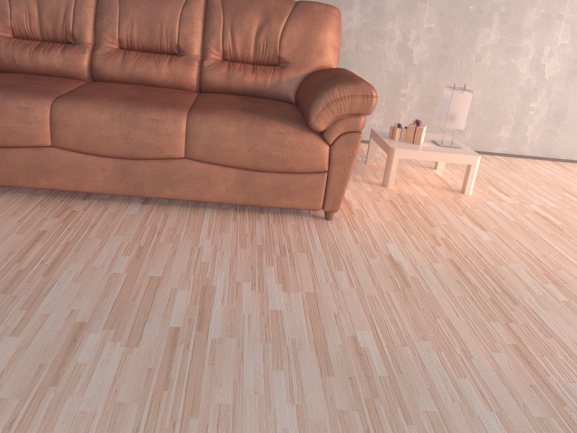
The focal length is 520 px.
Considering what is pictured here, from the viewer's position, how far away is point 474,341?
5.41ft

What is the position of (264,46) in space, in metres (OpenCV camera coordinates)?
(-0.13, -0.91, 2.81)

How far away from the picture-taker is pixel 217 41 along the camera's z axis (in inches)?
109

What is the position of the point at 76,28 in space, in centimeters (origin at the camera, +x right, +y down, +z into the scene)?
(-109, -97, 270)

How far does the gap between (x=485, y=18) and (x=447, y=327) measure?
2.95m

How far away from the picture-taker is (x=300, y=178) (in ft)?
7.76

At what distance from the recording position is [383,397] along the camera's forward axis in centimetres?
135

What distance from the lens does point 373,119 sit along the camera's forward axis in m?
4.06

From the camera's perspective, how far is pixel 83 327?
1491 millimetres

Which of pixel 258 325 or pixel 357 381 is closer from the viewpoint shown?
pixel 357 381

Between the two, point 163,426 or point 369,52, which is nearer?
point 163,426

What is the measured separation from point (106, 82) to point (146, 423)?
77.4 inches

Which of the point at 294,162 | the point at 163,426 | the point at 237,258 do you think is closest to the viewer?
the point at 163,426

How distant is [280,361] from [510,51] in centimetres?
344

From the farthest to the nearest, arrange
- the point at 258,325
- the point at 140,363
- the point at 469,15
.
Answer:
the point at 469,15, the point at 258,325, the point at 140,363

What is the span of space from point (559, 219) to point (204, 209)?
6.37 ft

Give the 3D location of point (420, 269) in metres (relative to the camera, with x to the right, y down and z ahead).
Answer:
(0.53, 0.21, 2.09)

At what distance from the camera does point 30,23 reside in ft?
8.82

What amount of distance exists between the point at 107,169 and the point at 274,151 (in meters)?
0.73

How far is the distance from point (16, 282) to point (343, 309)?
1058mm

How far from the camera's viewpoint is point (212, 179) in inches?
91.8

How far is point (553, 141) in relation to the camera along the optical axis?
4.23 metres

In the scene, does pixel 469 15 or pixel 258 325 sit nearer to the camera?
pixel 258 325
